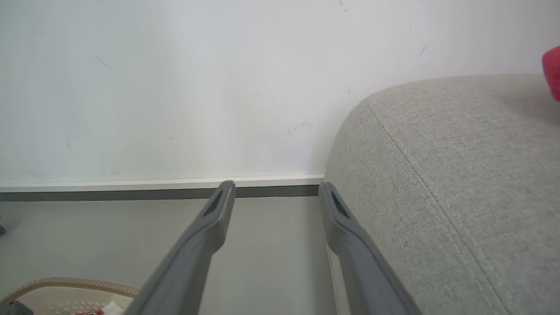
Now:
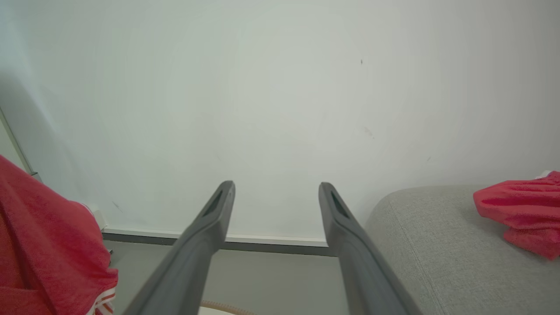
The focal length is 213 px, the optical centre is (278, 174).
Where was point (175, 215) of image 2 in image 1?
[76, 161]
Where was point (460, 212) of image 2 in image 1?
[502, 102]
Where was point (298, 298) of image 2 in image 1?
[246, 252]
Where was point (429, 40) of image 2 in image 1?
out of view
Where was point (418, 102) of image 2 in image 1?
out of view
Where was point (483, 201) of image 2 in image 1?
out of view
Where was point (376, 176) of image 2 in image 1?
[348, 80]
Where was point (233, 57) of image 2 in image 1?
out of view
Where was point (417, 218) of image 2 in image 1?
[421, 119]
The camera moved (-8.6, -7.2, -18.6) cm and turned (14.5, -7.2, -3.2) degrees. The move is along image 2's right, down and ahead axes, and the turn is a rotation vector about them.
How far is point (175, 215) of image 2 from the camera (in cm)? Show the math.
Same point in image 1: (76, 161)
Lens distortion: too large to triangulate
Estimated depth: about 80.1 cm
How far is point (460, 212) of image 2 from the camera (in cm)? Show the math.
Same point in image 1: (502, 102)
Lens distortion: too large to triangulate
Estimated depth: about 33.9 cm
